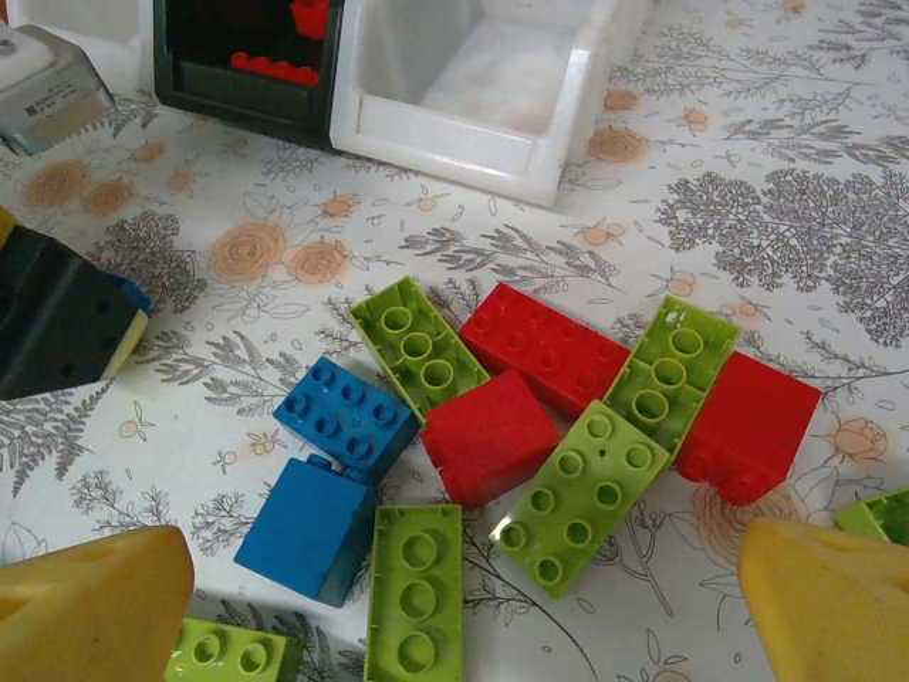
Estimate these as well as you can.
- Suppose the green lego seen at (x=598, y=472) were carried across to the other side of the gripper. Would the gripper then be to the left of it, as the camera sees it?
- No.
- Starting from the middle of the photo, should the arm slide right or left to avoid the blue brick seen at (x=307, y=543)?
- Right.
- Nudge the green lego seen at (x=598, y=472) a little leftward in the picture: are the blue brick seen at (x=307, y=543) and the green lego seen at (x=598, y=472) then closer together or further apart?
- Closer together.
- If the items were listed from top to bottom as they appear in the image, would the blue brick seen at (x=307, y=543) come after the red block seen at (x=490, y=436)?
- Yes.
